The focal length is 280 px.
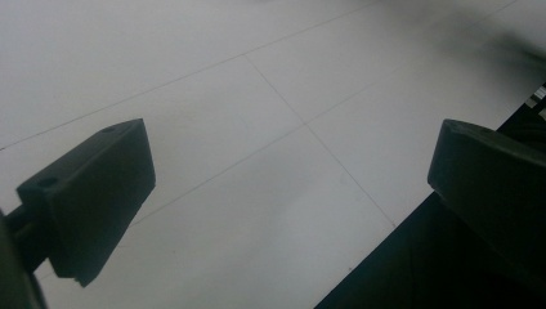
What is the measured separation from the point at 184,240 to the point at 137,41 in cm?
18.5

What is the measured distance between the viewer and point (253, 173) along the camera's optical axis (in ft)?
0.69

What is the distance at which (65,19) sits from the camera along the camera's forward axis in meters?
0.25

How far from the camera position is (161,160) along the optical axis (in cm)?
20.1

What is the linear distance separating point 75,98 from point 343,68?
0.24 metres

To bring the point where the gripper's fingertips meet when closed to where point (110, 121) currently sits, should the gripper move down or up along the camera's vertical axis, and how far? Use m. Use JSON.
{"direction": "up", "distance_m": 0.020}

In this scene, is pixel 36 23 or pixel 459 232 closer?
pixel 459 232

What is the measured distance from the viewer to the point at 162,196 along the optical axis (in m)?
0.19

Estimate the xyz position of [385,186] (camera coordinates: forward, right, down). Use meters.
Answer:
(0.225, 0.091, 0.025)

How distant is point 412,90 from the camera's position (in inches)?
11.19

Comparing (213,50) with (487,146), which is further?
(213,50)

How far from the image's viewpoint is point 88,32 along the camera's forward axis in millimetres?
245

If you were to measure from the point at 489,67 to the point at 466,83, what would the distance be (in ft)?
0.17

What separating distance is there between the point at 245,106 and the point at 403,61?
0.19 meters

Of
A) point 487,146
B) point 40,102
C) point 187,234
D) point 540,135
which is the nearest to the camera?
point 487,146

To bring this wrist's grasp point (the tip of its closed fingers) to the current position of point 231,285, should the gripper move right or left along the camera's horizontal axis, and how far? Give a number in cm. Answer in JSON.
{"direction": "left", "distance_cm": 3.0}

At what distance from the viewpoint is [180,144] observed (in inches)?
8.27

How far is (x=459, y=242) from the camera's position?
211 millimetres

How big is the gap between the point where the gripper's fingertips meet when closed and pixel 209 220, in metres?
0.10

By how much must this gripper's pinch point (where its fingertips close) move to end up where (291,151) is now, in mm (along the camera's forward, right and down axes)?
(117, 10, 2)

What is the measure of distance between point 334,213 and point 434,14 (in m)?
0.32

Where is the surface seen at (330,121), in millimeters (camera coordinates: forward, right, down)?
(246, 50, -29)

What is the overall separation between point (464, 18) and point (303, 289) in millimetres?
403

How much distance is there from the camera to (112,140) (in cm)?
7.0

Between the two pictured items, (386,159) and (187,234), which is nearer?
(187,234)

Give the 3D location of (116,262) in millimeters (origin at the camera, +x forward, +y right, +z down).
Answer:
(166, -94, 64)

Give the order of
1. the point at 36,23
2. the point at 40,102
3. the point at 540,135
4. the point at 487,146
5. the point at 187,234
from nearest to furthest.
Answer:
the point at 487,146 → the point at 187,234 → the point at 40,102 → the point at 36,23 → the point at 540,135
